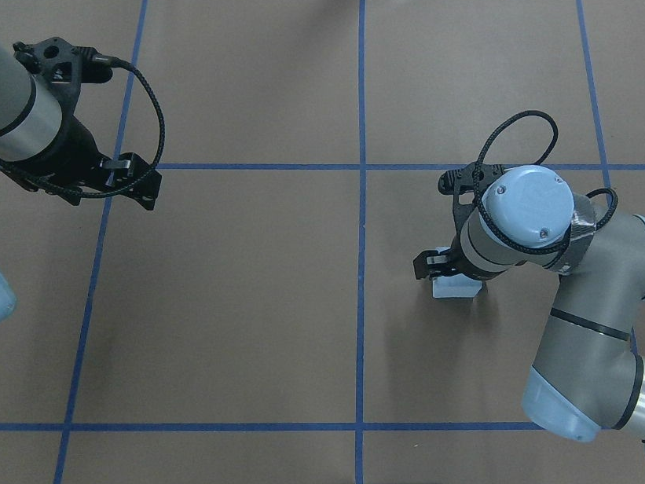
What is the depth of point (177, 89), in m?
0.945
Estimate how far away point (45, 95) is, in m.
0.470
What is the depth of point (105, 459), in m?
0.739
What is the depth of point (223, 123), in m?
0.926
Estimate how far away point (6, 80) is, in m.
0.421
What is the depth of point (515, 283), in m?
0.830
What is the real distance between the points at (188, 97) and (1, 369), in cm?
50.0
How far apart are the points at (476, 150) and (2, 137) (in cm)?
66.5
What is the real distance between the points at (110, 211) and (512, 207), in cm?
65.5
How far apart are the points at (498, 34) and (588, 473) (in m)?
0.731
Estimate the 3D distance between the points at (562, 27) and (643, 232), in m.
0.630
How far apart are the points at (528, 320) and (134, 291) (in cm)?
58.8
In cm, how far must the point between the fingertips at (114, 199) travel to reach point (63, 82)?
17.7
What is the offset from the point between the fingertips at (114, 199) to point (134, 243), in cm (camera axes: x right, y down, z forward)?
-6.0, 5.5, 19.3
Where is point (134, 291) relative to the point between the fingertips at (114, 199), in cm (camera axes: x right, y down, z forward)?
-4.8, 12.6, 16.6
